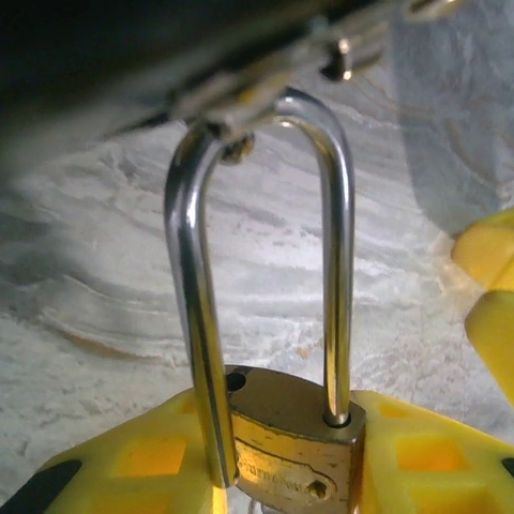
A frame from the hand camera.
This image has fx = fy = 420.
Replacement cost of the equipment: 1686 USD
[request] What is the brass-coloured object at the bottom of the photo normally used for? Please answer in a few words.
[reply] Securing things against unauthorised opening
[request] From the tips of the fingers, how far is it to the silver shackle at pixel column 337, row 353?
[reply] Around 3.6 centimetres.
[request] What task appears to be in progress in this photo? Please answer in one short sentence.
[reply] The yellow gripper appears to be handling an open padlock.
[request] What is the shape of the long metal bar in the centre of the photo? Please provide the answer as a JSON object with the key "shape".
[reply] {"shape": "U-shaped"}
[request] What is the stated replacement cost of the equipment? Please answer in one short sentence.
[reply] The stated replacement cost of the equipment is 1686 USD.
